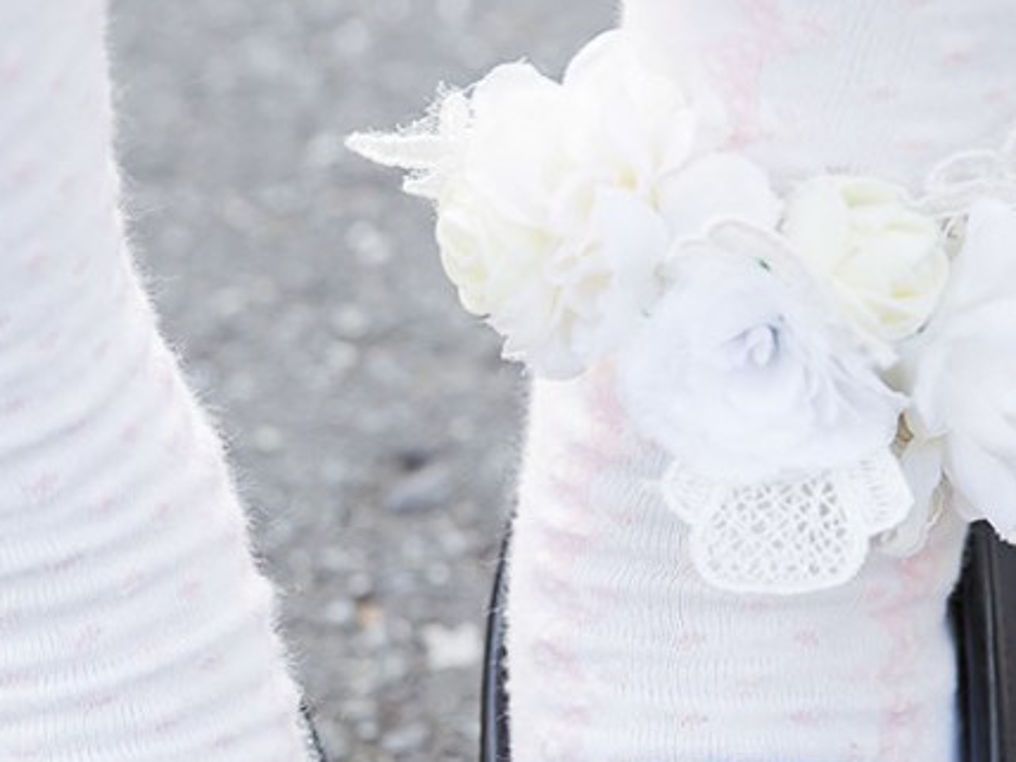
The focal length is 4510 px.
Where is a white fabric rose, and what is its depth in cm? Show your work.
Pixel: (568, 195)
Edge pixels: (440, 231), (753, 164)
Apparent size = sqrt((753 - 440)^2 + (231 - 164)^2) = 320 px
True size ≈ 4.6 cm
Distance = focal length * true size / apparent size = 4510 * 4.6 / 320 = 64.8 cm
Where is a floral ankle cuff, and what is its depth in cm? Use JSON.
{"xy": [858, 302], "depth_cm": 64.2}
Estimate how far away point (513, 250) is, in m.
0.65
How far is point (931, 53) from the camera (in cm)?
63.5
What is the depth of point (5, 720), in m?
0.66
